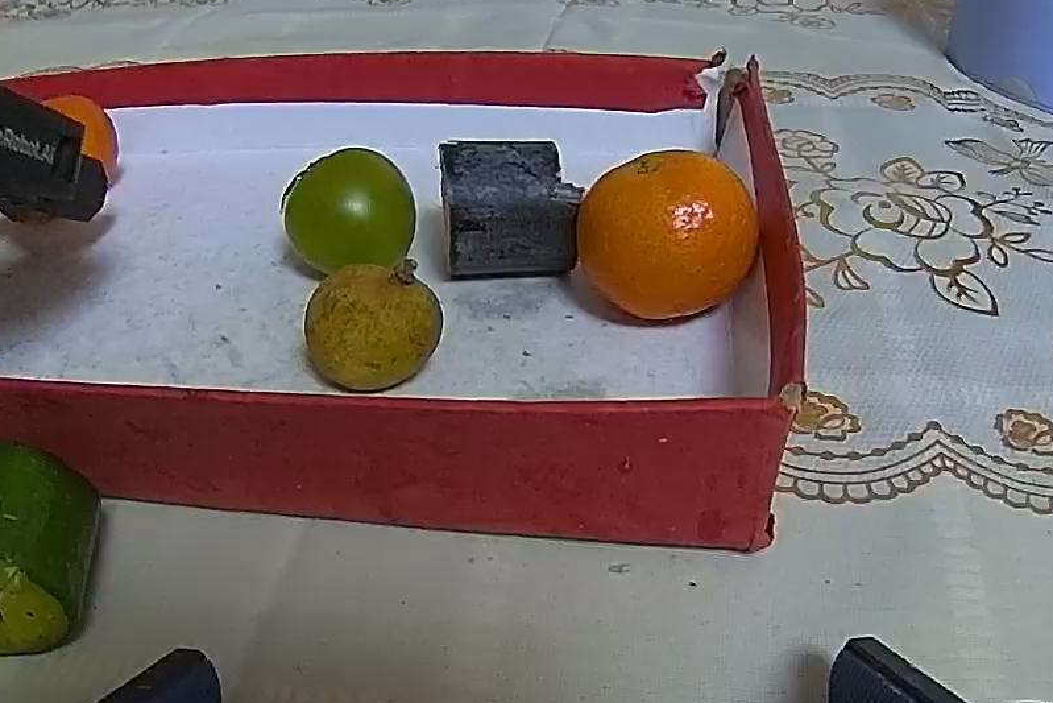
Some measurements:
Sliding the pale embroidered cloth at (995, 578) over to the green fruit at (349, 210) would move it in the image in this vertical direction: up.
Vertical direction in the photo, the pale embroidered cloth at (995, 578) to the dark block at (506, 206): up.
In this picture, the dark block at (506, 206) is positioned, with respect to the pale embroidered cloth at (995, 578), to the left.
The horizontal direction the green fruit at (349, 210) must move in the image to reach the pale embroidered cloth at (995, 578) is right.
